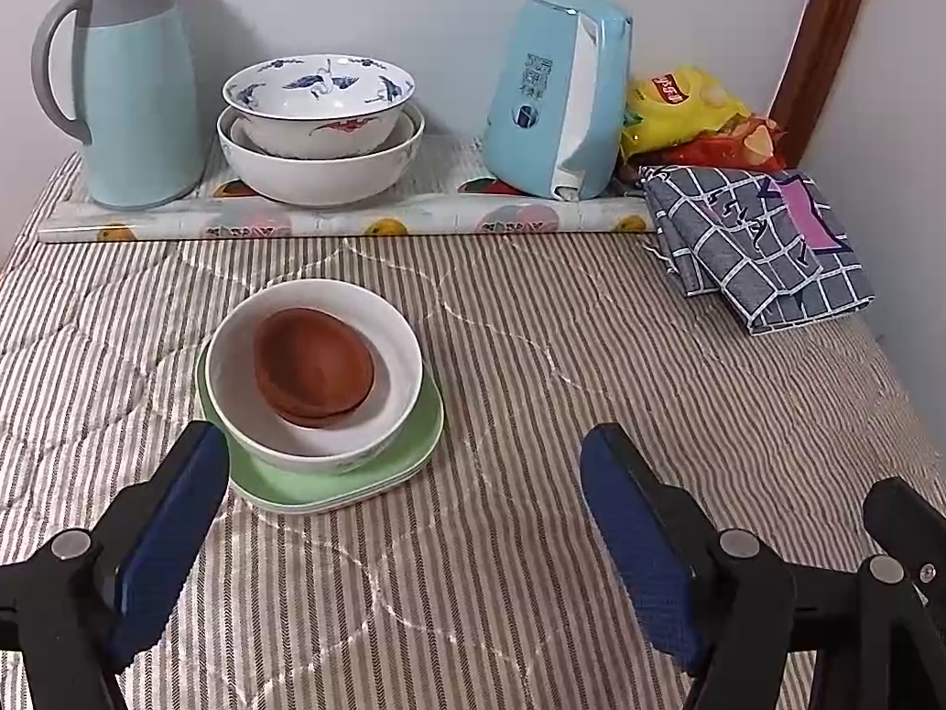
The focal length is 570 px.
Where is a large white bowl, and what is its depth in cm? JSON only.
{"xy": [304, 449], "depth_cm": 29.8}
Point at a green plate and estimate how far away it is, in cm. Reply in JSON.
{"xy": [268, 486], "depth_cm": 29.7}
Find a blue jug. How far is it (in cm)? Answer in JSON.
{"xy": [553, 126], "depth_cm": 50.7}
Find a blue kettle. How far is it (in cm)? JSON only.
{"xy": [136, 123], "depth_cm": 44.8}
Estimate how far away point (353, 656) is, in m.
0.254
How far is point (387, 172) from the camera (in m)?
0.479
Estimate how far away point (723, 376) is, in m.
0.419
